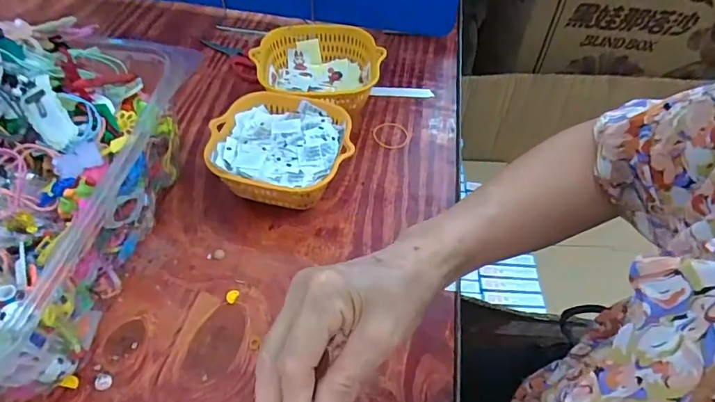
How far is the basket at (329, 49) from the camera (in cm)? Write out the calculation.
Opposite edges: (249, 50), (376, 83)
True size ≈ 17.1 cm
Apparent size = √((376 − 249)² + (83 − 50)²) = 131 px
Focal length ≈ 470 px
Distance from the camera = focal length × true size ÷ apparent size = 470 × 17.1 ÷ 131 = 61.4 cm
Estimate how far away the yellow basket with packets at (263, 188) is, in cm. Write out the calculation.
Opposite edges: (204, 150), (355, 150)
True size ≈ 16.6 cm
Apparent size = 355 − 204 = 151 px
Distance from the camera = focal length × true size ÷ apparent size = 470 × 16.6 ÷ 151 = 51.7 cm
